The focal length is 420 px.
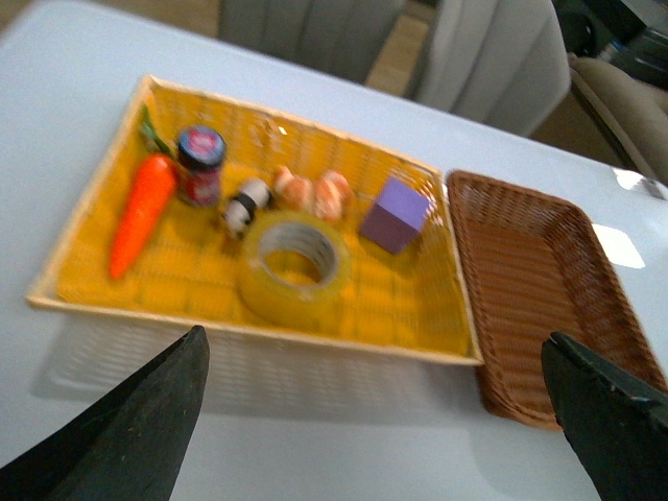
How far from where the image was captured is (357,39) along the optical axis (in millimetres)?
949

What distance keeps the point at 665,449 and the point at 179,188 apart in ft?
1.46

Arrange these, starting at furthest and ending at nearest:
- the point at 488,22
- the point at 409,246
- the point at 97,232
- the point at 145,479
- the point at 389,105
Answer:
the point at 488,22 > the point at 389,105 > the point at 409,246 > the point at 97,232 > the point at 145,479

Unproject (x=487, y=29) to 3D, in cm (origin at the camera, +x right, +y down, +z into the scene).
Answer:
(35.8, -52.3, 95.4)

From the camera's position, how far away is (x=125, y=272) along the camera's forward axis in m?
0.39

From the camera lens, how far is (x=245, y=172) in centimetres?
51.4

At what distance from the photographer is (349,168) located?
21.44 inches

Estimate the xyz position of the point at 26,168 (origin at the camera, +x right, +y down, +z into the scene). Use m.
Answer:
(-0.323, -0.092, 0.434)

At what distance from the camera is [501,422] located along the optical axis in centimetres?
43.0

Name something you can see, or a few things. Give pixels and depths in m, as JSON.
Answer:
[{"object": "tape", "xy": [293, 267], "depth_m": 0.459}, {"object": "basket", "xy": [543, 303], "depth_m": 0.553}]

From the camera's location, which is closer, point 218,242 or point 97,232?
point 97,232

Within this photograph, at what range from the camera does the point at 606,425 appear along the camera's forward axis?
7.9 cm

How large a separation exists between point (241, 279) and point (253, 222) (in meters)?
0.07

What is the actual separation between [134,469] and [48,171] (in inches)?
18.67

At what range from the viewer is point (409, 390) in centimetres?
41.7

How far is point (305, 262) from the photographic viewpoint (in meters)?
0.47

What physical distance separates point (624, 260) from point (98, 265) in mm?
765

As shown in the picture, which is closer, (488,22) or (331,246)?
(331,246)
